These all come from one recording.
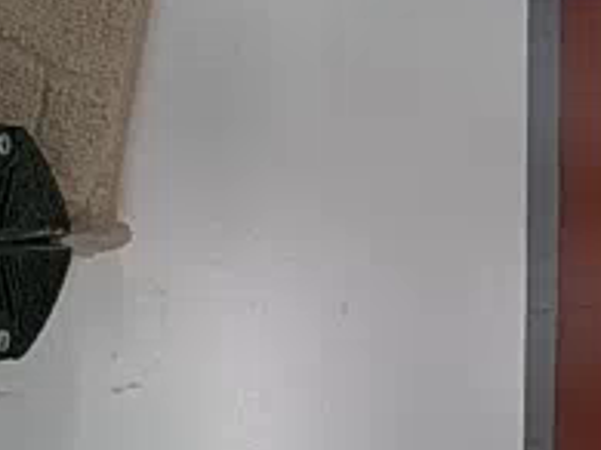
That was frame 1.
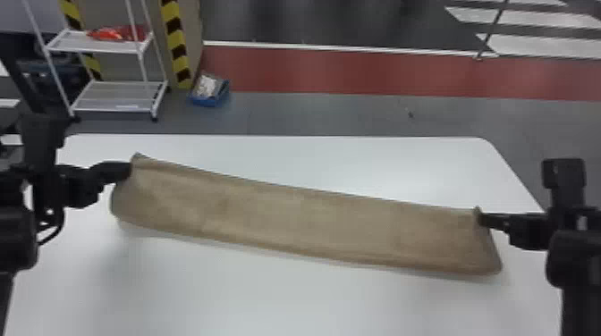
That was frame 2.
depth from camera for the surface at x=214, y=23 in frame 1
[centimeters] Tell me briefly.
It's 27.0 cm away.
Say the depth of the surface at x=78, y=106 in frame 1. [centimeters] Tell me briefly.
Estimated at 23.2 cm.
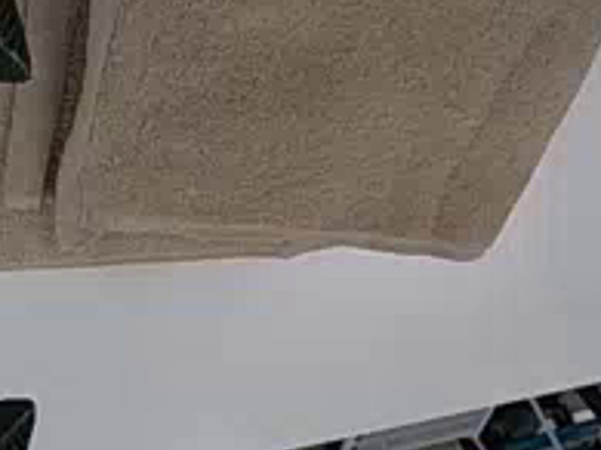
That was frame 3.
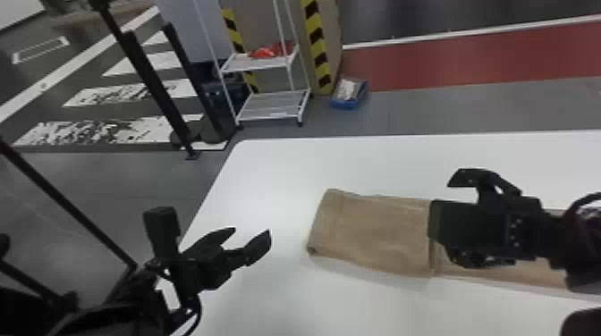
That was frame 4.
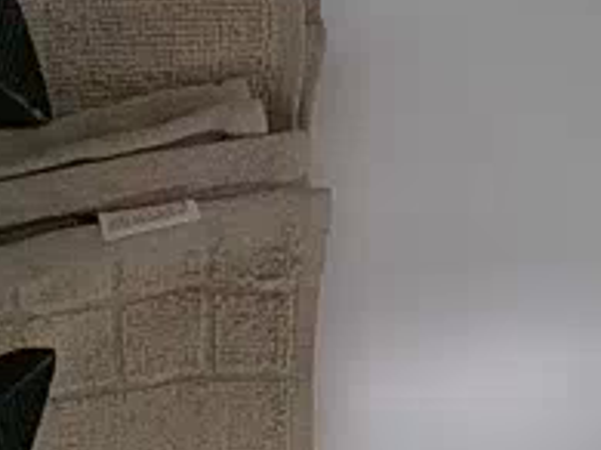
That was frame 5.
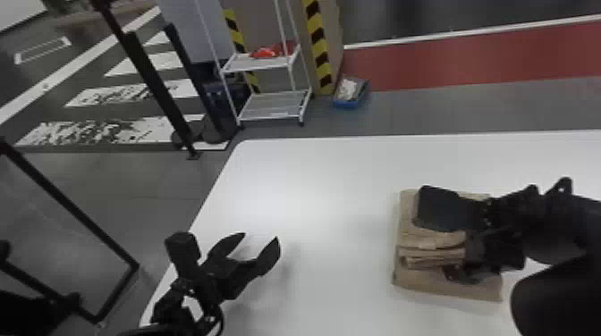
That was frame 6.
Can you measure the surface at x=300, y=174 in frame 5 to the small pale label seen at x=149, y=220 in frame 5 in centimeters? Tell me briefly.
5.0 cm
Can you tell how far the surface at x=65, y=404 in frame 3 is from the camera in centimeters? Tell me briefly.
About 40.0 cm from the camera.
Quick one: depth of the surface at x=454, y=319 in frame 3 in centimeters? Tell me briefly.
Looks like 47.5 cm.
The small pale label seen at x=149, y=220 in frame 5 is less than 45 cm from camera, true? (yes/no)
yes
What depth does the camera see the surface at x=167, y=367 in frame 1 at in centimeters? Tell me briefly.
Looks like 25.6 cm.
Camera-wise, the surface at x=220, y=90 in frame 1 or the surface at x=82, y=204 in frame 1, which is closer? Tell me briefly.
Pretty sure it's the surface at x=82, y=204 in frame 1.
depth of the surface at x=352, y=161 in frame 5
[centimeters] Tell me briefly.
It's roughly 24.6 cm from the lens.
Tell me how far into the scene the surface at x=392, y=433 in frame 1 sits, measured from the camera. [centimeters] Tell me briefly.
The depth is 34.0 cm.
